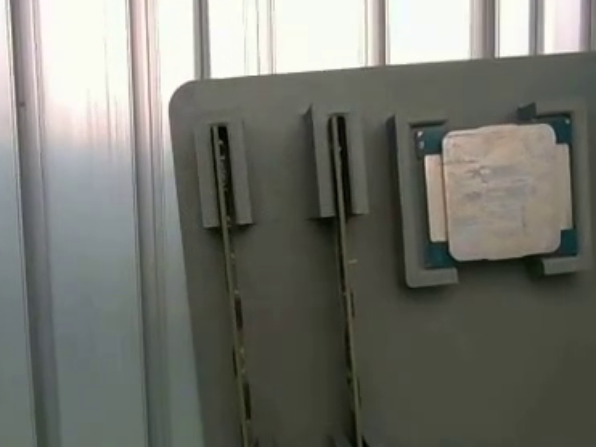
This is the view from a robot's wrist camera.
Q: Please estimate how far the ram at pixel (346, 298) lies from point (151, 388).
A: approx. 79 millimeters
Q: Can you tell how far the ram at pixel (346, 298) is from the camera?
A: approx. 205 millimeters
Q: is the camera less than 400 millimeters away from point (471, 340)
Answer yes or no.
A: yes
